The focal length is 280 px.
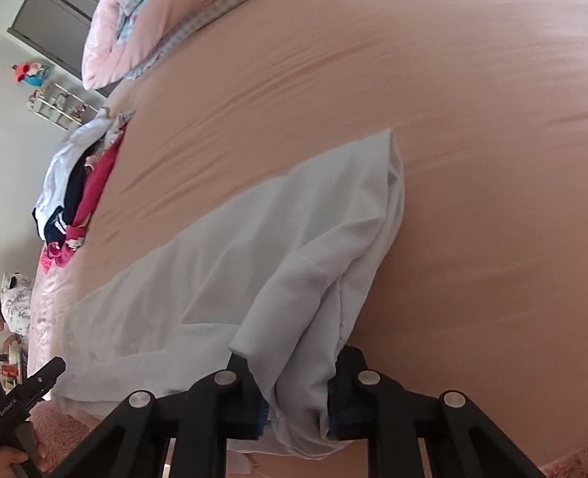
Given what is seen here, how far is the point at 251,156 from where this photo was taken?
0.712 feet

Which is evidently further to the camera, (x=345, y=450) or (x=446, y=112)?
(x=446, y=112)

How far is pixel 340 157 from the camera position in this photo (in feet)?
0.460

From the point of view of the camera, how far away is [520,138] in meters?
0.109

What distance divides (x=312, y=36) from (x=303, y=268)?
0.940ft

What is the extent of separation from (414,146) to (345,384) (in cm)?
12.9

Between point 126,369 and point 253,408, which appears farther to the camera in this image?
point 126,369

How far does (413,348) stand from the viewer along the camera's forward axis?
4.23 inches

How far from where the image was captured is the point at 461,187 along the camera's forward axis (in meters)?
0.121

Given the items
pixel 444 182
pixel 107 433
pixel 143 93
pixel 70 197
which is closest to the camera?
pixel 107 433

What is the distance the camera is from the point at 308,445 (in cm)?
9.0

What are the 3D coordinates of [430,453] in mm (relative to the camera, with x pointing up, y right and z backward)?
(-62, 40, -57)

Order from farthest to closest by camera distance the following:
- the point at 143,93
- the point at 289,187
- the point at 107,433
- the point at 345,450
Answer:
the point at 143,93 > the point at 289,187 > the point at 345,450 > the point at 107,433

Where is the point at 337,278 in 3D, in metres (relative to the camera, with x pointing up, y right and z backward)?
(-0.015, 0.017, -0.108)

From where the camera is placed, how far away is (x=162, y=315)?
0.609 feet

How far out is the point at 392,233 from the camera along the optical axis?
123 millimetres

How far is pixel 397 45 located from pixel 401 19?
0.056m

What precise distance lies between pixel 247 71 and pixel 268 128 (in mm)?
139

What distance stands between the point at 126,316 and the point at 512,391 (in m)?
0.264

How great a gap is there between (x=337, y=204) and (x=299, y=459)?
131 millimetres

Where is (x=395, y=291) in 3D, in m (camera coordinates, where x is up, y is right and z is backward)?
(-0.024, 0.046, -0.121)

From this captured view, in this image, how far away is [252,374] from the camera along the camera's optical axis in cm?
8.8
